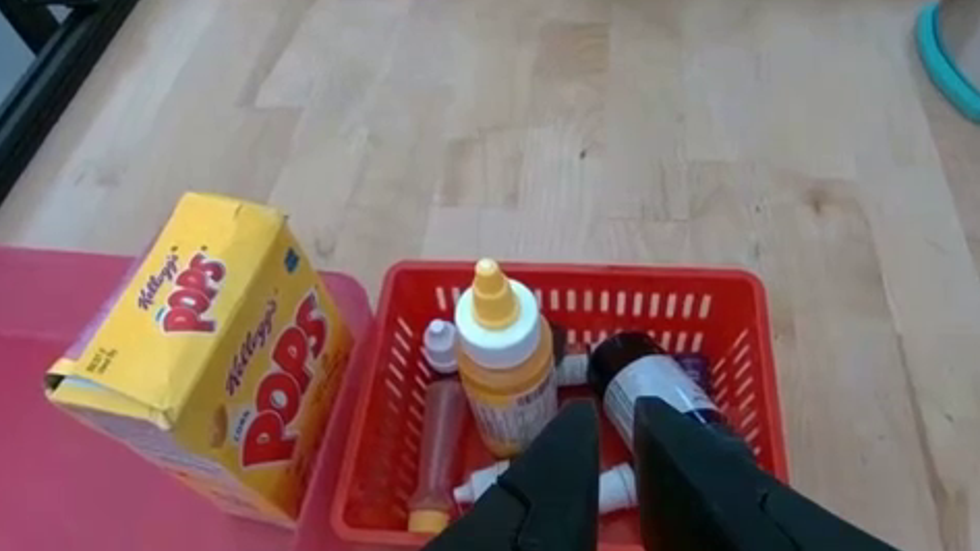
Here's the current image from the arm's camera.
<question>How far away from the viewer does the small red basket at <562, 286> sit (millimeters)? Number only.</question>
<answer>276</answer>
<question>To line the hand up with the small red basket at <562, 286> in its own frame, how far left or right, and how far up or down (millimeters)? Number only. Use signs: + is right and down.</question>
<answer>-4, 33</answer>
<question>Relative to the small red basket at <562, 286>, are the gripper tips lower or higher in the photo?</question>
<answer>lower</answer>
